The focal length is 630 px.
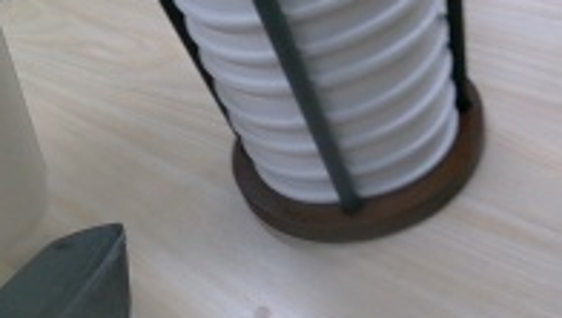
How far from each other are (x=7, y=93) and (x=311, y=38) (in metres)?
0.102

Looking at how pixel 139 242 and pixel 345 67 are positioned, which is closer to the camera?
pixel 345 67

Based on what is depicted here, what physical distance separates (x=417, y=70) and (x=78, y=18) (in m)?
0.317

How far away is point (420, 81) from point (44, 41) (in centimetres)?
32.1

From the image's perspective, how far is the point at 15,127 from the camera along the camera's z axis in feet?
0.707

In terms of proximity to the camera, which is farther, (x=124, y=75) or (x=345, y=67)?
(x=124, y=75)

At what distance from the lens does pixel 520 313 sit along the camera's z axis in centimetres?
19.2

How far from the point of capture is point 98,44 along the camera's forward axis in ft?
1.364

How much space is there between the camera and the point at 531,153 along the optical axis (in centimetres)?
23.9

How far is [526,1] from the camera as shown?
310 mm

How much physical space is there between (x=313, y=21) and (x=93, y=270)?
4.63 inches

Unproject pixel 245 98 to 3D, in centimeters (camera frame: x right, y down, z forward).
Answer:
(-1.2, -2.0, 21.5)

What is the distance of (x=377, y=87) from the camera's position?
0.662 feet

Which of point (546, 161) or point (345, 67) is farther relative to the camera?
point (546, 161)

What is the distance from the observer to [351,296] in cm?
21.6

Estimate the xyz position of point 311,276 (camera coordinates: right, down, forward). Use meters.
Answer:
(0.011, 0.044, 0.229)

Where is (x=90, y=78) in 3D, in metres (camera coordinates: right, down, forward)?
(-0.114, -0.048, 0.387)

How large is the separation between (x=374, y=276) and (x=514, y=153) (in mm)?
76

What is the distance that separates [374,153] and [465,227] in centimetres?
4.4

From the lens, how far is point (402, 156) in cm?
22.0

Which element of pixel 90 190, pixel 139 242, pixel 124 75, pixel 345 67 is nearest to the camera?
pixel 345 67

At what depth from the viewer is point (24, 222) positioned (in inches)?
9.09

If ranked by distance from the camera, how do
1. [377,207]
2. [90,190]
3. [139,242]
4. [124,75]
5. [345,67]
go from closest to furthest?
[345,67] < [377,207] < [139,242] < [90,190] < [124,75]
